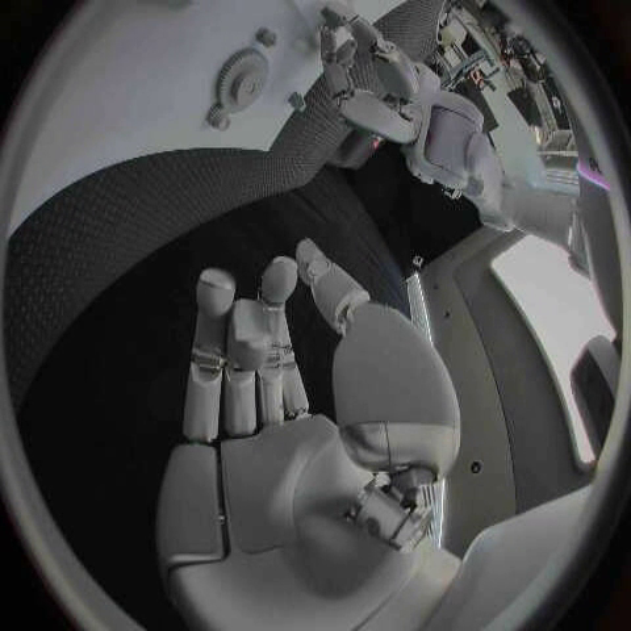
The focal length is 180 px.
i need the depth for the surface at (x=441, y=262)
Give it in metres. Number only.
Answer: 2.387
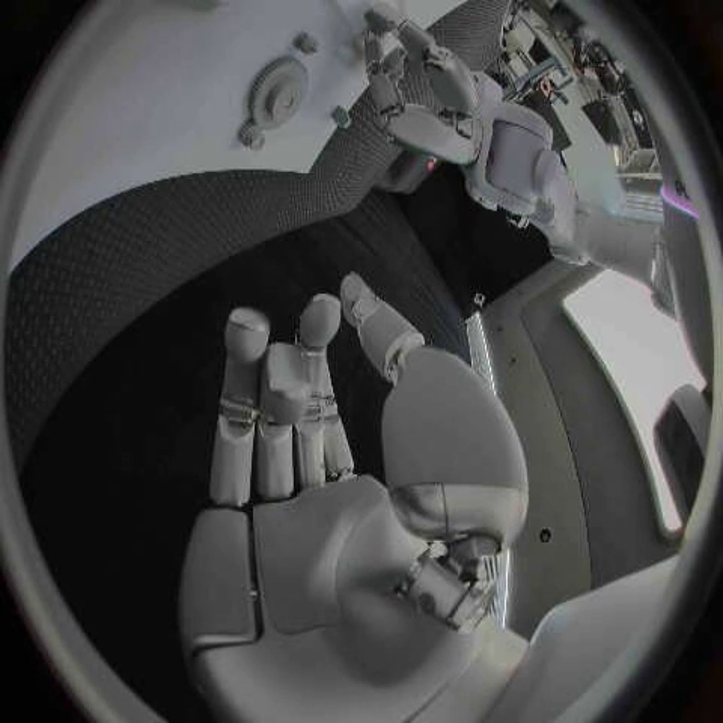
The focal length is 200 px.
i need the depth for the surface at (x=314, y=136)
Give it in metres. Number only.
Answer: 0.211
